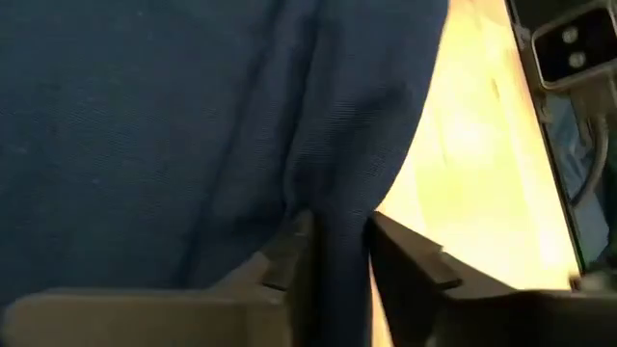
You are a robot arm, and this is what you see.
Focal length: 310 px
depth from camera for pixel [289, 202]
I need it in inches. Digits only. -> 4.1
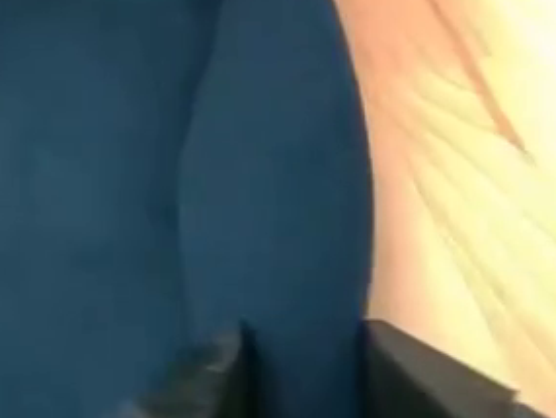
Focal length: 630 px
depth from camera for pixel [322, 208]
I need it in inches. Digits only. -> 5.6
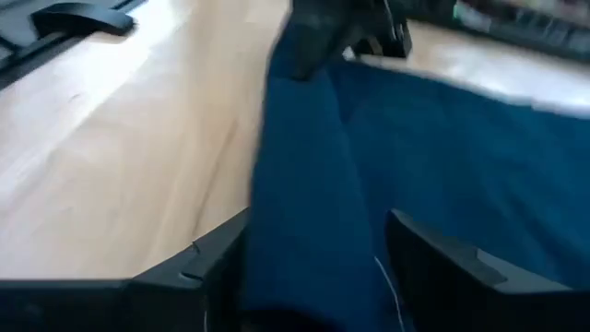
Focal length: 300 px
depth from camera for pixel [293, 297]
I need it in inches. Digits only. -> 3.8
